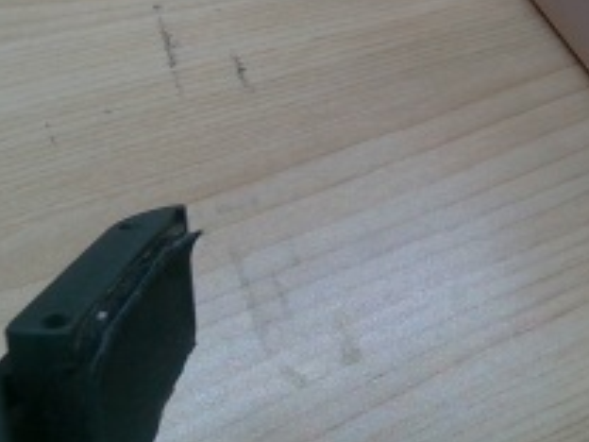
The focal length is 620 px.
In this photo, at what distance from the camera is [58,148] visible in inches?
7.76

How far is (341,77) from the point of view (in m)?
0.206

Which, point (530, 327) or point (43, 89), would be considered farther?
point (43, 89)

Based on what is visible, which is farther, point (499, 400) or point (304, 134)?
point (304, 134)

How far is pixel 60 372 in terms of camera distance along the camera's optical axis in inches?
2.68

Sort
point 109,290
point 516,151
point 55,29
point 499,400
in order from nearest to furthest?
point 109,290 < point 499,400 < point 516,151 < point 55,29

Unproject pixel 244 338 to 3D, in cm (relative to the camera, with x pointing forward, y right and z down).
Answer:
(17.0, -1.3, 3.2)

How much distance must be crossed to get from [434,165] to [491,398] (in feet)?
0.236

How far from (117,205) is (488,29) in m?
0.140

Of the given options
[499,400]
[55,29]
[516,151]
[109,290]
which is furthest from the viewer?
[55,29]

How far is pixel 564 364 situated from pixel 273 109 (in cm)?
11.7

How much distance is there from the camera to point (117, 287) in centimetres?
7.7

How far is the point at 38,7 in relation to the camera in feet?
0.728

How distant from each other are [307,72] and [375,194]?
5.1cm

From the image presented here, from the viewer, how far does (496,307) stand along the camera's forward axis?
17.1 cm

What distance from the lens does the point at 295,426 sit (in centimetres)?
16.0

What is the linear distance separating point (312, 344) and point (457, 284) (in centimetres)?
4.5

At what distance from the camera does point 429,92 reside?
20.3cm

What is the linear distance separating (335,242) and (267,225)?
2.1cm

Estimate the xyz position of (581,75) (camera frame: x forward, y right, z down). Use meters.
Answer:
(0.204, 0.100, -0.051)

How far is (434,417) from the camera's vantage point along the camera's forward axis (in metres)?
0.159

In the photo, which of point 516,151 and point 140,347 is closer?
point 140,347

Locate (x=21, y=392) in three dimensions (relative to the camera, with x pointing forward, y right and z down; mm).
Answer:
(69, -29, 19)
